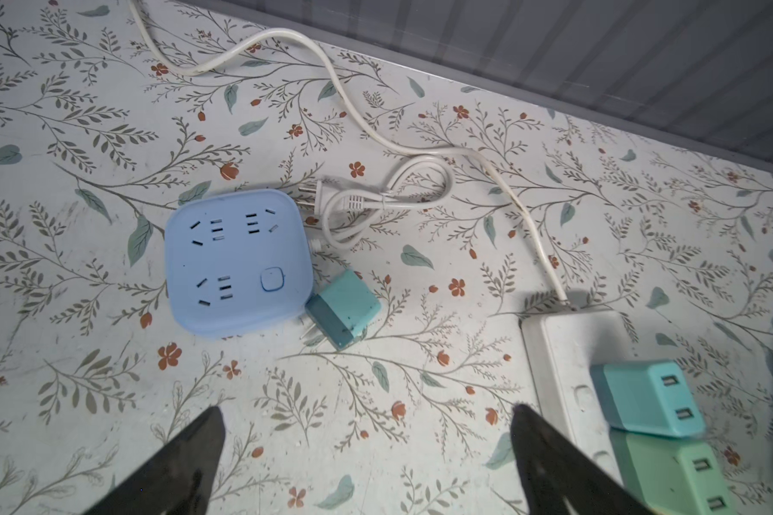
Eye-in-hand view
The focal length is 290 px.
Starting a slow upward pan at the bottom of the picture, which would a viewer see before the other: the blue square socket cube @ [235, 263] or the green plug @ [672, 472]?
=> the green plug
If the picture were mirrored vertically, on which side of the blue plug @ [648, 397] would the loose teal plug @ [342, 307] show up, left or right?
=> left
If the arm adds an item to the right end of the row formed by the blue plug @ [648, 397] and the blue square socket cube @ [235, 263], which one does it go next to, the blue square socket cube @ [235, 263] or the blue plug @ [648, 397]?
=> the blue plug
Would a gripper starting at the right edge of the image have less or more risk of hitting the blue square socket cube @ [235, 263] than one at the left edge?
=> less
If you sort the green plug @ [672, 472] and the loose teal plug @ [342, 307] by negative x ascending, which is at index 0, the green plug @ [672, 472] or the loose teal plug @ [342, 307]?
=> the green plug
